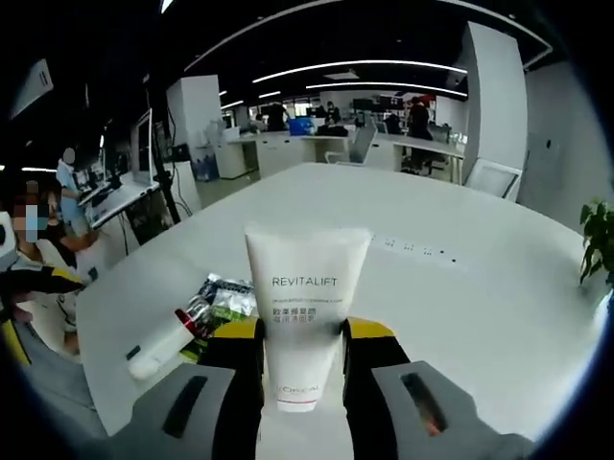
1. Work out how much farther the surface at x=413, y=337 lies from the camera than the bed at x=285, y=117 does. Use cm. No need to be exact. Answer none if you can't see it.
none
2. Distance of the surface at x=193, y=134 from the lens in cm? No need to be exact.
356 cm
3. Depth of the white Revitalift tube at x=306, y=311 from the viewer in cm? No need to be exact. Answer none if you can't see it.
10 cm
